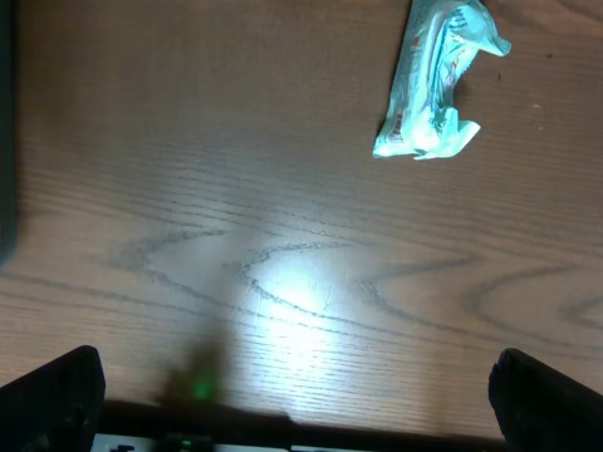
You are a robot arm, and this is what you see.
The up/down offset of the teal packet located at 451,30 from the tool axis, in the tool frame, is 2.8in up.
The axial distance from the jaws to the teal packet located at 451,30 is 8.0in.
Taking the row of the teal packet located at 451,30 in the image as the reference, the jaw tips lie below it.
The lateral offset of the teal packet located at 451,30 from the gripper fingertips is 3.8in right.
